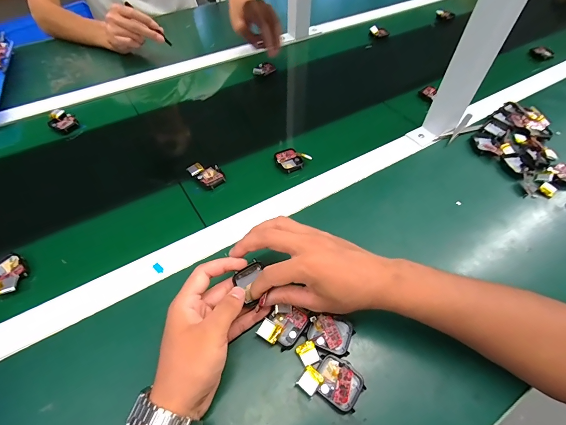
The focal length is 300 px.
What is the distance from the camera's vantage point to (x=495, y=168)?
1.520ft

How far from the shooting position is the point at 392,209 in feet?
1.381

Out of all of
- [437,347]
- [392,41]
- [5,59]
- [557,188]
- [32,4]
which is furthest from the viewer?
[392,41]

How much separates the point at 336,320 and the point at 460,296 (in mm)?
122

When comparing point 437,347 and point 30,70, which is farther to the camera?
point 30,70

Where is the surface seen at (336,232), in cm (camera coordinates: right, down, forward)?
(7.2, 2.8, 40.8)

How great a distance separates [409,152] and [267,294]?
1.123 ft

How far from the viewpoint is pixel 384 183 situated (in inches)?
17.86

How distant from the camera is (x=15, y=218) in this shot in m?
1.009

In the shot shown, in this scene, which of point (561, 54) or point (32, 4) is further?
point (561, 54)

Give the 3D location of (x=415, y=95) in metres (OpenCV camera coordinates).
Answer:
(0.258, -0.229, 0.585)

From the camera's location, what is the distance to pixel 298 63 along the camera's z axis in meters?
0.790

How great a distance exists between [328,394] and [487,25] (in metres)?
0.459

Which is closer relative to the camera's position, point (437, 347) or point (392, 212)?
point (437, 347)

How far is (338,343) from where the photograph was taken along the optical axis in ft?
1.004

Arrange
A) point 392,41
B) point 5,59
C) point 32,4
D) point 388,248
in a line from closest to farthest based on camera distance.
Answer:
point 388,248
point 5,59
point 32,4
point 392,41

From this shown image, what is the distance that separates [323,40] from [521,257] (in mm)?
645

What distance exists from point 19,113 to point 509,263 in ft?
2.687

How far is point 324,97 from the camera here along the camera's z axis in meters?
0.864

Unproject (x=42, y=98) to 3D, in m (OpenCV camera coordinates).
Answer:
(-0.447, -0.211, 0.557)

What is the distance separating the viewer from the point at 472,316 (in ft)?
0.869

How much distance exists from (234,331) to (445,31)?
0.889 metres

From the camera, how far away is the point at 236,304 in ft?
0.929
